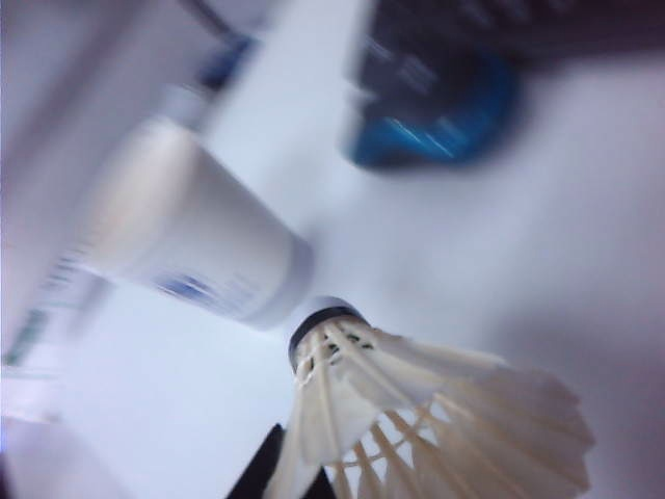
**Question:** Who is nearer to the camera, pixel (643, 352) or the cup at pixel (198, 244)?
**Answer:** pixel (643, 352)

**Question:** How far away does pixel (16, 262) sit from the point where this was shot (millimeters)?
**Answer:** 562 millimetres

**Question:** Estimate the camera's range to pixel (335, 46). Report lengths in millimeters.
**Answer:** 382 millimetres

